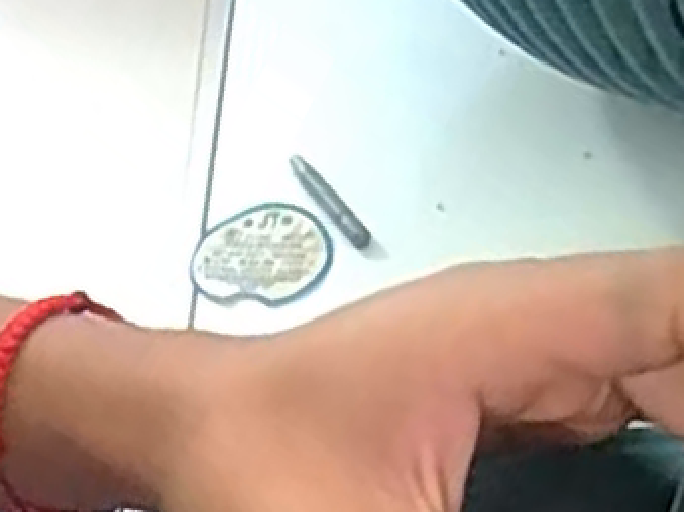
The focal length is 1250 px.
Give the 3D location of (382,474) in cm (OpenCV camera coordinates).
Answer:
(0.7, 4.0, 23.0)

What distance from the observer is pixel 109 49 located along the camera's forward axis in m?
2.29

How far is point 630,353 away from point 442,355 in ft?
0.11

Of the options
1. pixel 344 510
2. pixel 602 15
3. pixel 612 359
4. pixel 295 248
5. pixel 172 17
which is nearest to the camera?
pixel 612 359

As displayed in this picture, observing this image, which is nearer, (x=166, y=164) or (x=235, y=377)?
(x=235, y=377)

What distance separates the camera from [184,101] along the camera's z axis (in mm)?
2235

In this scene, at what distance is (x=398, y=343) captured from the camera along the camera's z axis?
23.1 centimetres

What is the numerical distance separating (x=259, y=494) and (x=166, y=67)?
79.79 inches

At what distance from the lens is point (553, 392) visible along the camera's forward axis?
22.1 cm

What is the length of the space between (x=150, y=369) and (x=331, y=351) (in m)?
0.05

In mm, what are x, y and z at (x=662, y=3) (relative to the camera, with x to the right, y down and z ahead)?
(81, -64, 314)

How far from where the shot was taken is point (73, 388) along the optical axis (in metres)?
0.28

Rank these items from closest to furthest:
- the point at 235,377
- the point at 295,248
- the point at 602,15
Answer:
the point at 235,377
the point at 602,15
the point at 295,248

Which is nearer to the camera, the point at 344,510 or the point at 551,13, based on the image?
the point at 344,510

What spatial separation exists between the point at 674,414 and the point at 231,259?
184mm

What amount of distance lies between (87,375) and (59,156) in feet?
7.41

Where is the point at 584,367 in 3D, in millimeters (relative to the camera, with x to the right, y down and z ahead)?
(41, 19, 212)

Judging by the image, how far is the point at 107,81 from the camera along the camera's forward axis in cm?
232.7

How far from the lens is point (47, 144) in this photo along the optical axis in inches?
97.67

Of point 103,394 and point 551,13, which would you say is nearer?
point 103,394

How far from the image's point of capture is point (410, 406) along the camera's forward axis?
0.23 m

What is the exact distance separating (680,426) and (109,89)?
219.0 cm

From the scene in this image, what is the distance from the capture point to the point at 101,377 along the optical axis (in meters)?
0.28
